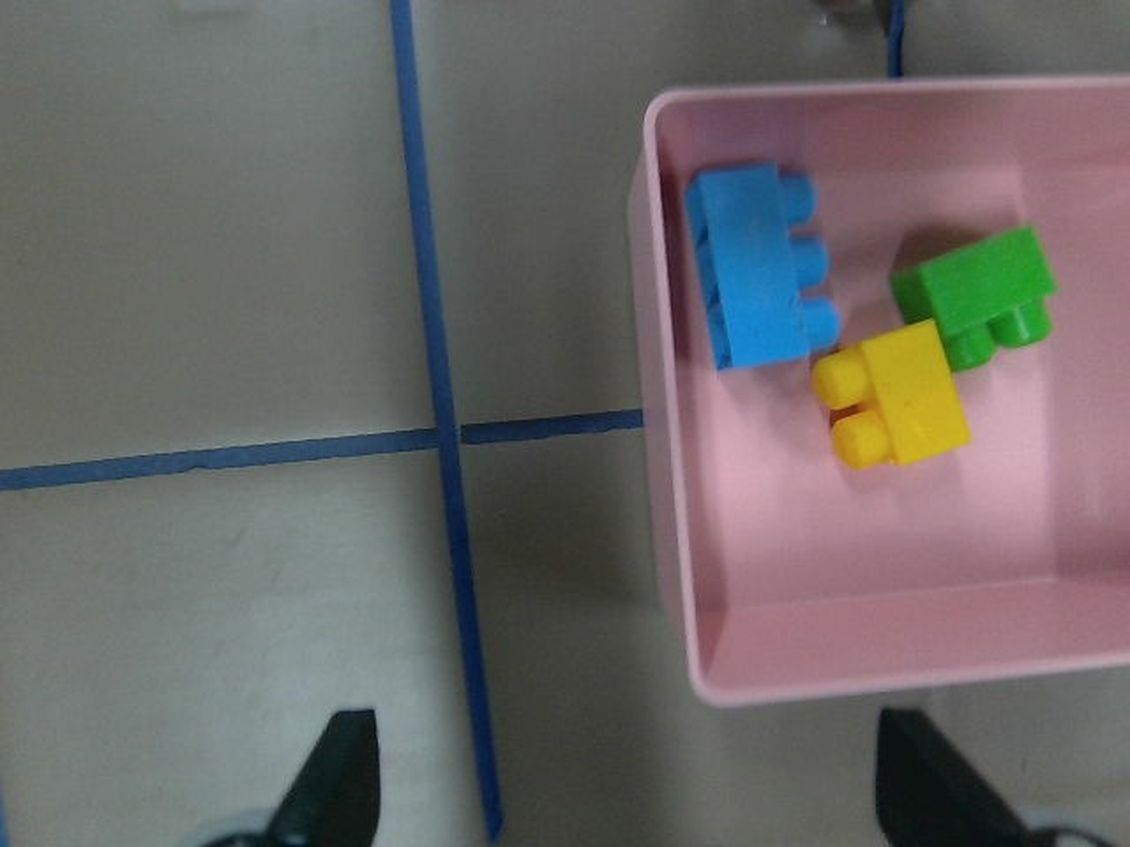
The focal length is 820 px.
Query: Give the true size of the block at (744, 210) along its longest axis. Roughly is fine.
Result: Probably 92 mm.
Query: Could you tell me whether the block at (744, 210) would fit into a gap 90 mm wide? Yes or no?
Result: Yes.
Query: Checking: how far is the block at (744, 210) from my camera right now? Roughly is fine.
Result: Close to 381 mm.
